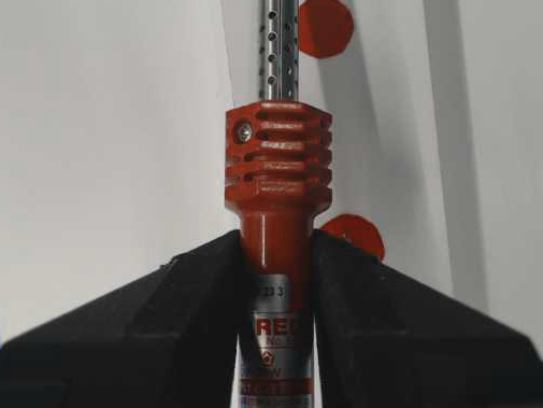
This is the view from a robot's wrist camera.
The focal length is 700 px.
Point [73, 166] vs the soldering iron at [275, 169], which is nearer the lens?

soldering iron at [275, 169]

